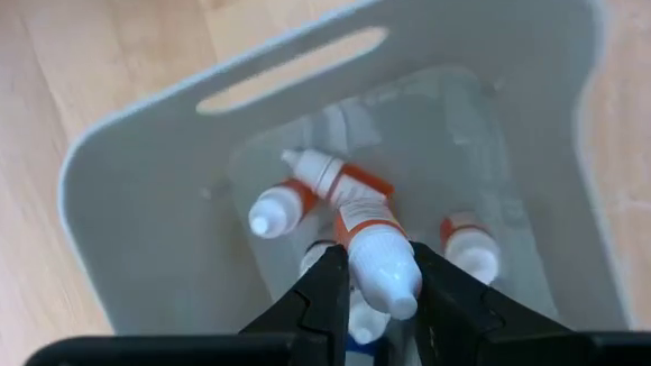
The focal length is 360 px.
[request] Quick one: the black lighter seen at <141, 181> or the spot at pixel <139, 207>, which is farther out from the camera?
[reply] not in this picture
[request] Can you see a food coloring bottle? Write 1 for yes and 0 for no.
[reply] 1
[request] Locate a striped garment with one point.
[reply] no striped garment in this image
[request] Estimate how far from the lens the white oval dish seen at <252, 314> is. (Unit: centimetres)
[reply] white oval dish not visible
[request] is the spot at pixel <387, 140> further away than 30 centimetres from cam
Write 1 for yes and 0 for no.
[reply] 0
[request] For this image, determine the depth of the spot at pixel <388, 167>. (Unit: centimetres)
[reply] 15.5 centimetres
